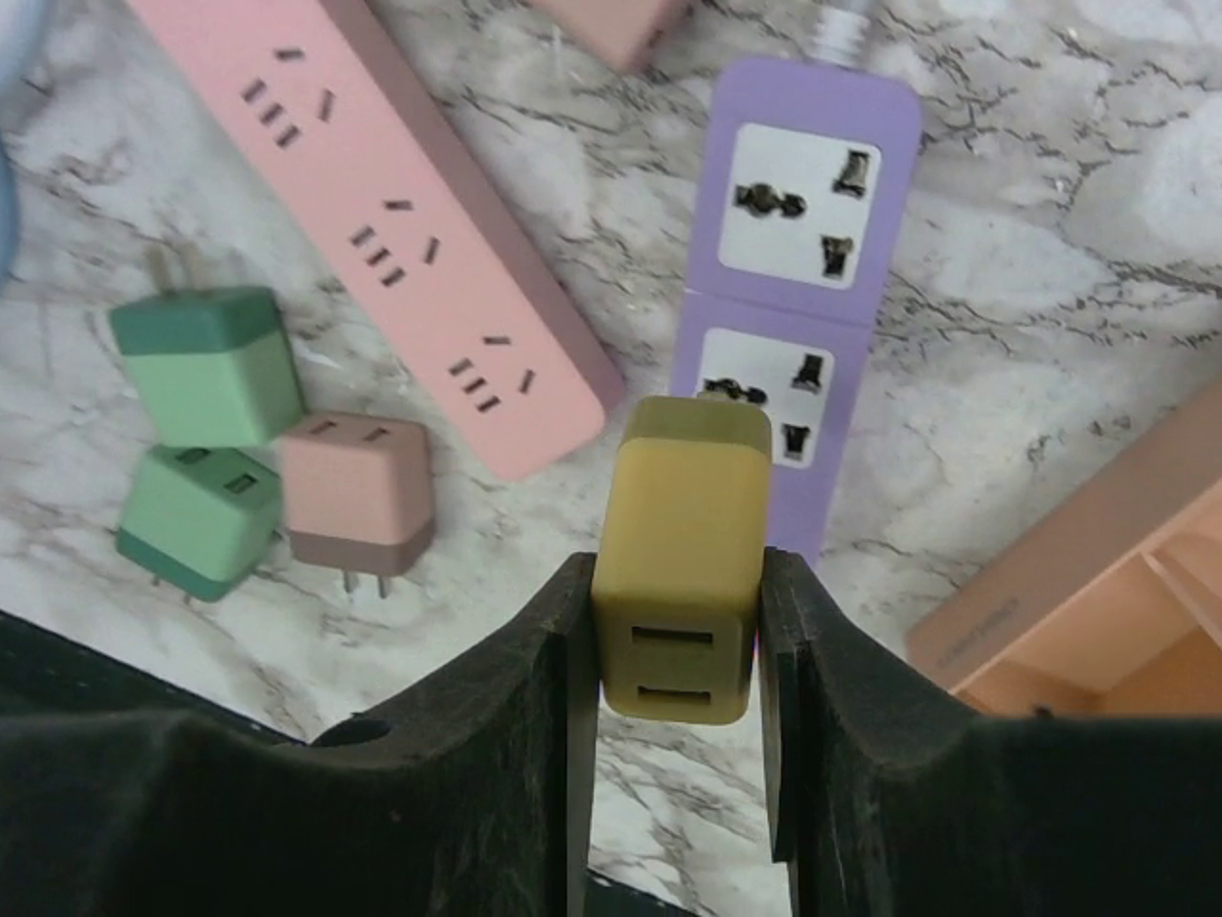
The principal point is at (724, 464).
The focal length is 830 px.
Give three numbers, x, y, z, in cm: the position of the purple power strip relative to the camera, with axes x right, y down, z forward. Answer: (2.4, -8.1, 18.5)
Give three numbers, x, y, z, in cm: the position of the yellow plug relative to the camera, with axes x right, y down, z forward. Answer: (-0.6, 0.7, 13.2)
